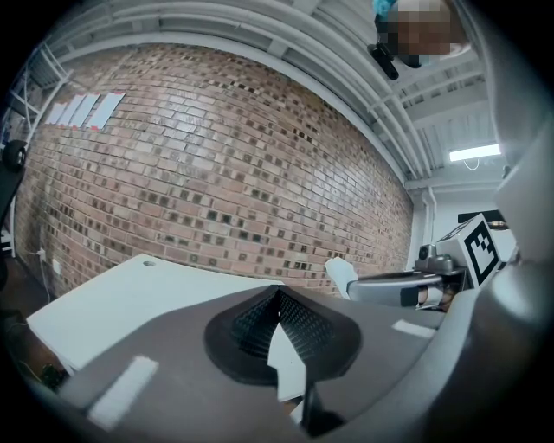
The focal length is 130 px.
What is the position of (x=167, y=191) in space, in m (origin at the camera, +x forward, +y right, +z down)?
(0.528, -0.538, -0.143)

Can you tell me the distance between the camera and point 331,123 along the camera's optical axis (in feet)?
3.22

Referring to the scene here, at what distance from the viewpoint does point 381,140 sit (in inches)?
55.88

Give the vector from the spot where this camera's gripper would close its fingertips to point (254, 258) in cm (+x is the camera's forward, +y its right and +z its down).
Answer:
(60.5, -12.9, 16.1)

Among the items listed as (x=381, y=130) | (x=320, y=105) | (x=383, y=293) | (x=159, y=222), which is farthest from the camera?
(x=381, y=130)

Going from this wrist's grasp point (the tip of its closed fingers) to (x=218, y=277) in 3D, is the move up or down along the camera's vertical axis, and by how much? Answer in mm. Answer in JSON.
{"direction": "down", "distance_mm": 225}

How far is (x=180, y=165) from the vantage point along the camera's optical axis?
0.55 metres

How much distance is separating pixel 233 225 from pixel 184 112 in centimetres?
73.2

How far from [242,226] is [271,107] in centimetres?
83.4

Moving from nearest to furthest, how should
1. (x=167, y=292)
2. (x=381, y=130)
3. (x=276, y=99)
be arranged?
(x=167, y=292) < (x=276, y=99) < (x=381, y=130)

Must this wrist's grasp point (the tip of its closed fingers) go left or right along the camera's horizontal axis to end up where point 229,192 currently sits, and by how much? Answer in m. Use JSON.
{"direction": "left", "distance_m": 0.252}

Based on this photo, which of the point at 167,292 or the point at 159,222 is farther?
the point at 159,222

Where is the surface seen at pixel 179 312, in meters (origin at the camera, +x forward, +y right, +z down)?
(0.053, -0.053, 0.051)

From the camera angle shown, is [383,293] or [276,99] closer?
[383,293]

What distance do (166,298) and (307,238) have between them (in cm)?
79.4

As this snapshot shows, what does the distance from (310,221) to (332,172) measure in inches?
18.04

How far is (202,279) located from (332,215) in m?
0.93

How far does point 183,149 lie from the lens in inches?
21.54

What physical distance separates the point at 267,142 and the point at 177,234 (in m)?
0.73

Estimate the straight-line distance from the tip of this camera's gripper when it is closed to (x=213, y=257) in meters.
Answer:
0.63

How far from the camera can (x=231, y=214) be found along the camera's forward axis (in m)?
0.66

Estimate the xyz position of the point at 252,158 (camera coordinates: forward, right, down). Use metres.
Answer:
(0.700, -0.137, -0.354)

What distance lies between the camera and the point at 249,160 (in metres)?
0.69

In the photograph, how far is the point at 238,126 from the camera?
661 mm

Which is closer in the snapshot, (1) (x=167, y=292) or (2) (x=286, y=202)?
(1) (x=167, y=292)

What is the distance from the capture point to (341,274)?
136 mm

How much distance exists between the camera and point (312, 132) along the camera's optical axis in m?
0.88
